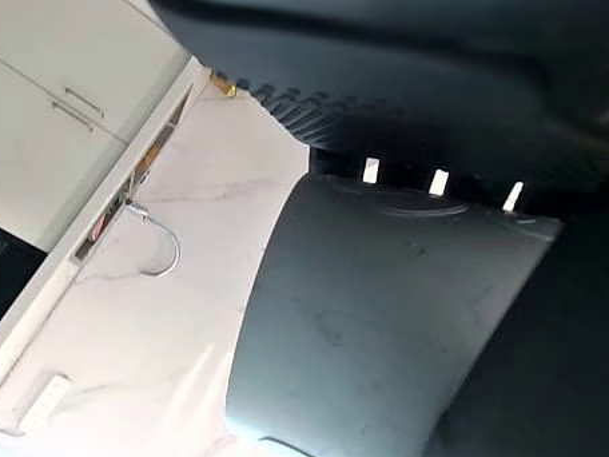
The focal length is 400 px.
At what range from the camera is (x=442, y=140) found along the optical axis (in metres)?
0.07

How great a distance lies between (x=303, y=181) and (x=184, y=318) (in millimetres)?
1432

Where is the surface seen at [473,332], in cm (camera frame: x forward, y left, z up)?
(7.3, -2.9, -1.8)

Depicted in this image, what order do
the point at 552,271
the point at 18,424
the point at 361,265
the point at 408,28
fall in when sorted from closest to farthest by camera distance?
the point at 408,28 → the point at 552,271 → the point at 361,265 → the point at 18,424

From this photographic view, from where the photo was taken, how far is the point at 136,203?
4.584ft

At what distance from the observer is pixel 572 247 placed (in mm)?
64

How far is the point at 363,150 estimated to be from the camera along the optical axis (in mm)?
85

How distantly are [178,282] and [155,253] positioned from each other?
0.442 feet

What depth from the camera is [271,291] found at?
0.09 metres

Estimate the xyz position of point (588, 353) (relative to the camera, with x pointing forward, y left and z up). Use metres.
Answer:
(0.056, -0.037, -0.016)

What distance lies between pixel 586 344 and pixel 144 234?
58.13 inches

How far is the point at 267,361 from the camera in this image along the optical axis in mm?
91

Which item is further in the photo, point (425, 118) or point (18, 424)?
point (18, 424)

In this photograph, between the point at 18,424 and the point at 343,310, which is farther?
the point at 18,424

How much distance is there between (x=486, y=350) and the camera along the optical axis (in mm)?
71

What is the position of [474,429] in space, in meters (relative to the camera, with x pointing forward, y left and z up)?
(0.068, -0.028, -0.033)

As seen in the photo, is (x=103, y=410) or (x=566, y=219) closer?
(x=566, y=219)

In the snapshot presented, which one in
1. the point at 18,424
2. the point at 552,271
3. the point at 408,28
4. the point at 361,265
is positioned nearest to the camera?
the point at 408,28

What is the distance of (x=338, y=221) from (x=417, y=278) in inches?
0.95

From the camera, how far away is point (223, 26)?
0.168ft

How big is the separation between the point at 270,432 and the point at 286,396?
0.041 feet

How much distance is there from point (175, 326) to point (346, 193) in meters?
1.45

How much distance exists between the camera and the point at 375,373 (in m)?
0.08
